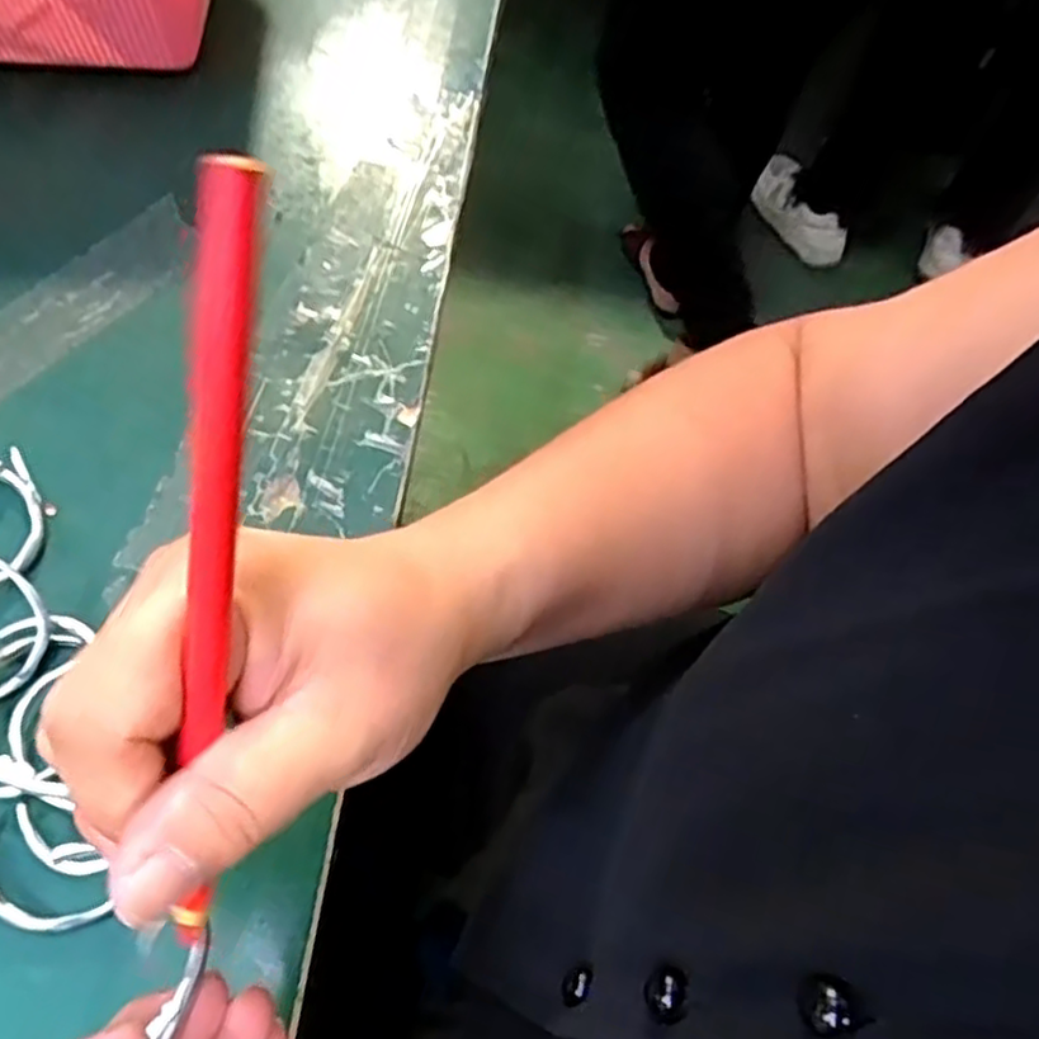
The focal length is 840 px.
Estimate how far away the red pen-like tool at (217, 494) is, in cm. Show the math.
Edge pixels: (232, 153), (202, 750)
Physical span parallel to the image plane ≈ 11.7 cm
Span in pixels = √((232 - 202)² + (750 - 153)²) = 598 px
Distance = focal length · physical span / span in pixels = 840 · 11.7 / 598 = 16.4 cm
